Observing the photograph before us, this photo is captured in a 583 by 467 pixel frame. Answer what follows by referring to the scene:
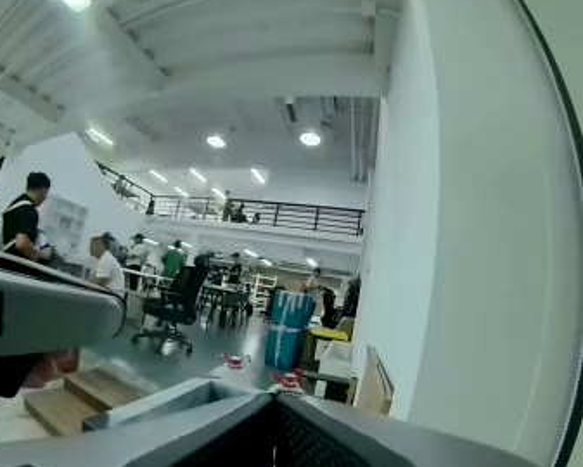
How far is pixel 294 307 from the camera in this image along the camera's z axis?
9.865 feet

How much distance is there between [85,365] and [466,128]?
2.798 m

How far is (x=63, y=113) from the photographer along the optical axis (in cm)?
249.7

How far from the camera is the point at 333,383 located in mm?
492

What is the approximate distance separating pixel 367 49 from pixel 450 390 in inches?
85.36

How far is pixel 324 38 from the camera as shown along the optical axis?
5.523 ft

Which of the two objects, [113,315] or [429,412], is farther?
[429,412]

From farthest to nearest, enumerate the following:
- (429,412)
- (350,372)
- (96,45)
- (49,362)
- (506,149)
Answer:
(96,45)
(350,372)
(506,149)
(429,412)
(49,362)

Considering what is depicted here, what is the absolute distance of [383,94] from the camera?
1.811 m

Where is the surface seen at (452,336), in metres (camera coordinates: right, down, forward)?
(0.195, 0.120, 0.272)

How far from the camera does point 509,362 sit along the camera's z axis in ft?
0.805

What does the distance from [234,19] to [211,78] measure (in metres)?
0.538

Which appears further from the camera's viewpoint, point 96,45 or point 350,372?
point 96,45

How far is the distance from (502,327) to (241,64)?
2.369 metres

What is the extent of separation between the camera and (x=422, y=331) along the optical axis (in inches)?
11.39

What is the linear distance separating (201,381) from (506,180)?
907 mm

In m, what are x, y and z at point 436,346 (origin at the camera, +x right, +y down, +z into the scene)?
(0.176, 0.133, 0.273)

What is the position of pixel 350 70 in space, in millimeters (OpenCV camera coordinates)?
(441, -1216, 1768)

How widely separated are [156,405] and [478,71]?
0.948m

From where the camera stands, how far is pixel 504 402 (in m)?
0.232

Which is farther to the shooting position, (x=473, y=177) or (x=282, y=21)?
(x=282, y=21)

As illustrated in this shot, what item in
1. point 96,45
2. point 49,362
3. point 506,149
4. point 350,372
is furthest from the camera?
point 96,45

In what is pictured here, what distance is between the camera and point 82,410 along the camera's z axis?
1141 millimetres
